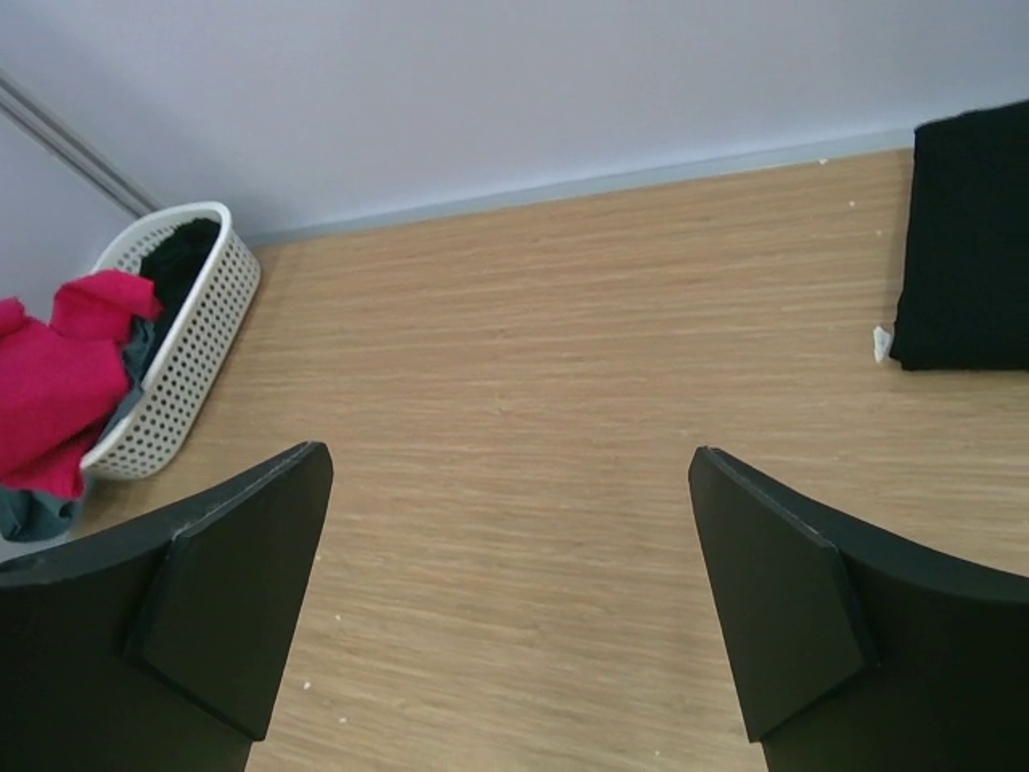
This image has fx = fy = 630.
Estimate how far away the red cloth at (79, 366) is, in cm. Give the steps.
Actual size ≈ 21.3 cm
Edges: (79, 280), (79, 494)
Size in pixels = 494 - 280 = 214 px
Depth = focal length * actual size / size in pixels = 630 * 21.3 / 214 = 62.7 cm
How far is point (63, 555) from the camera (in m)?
0.080
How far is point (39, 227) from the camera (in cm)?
74.7
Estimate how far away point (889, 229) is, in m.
0.480
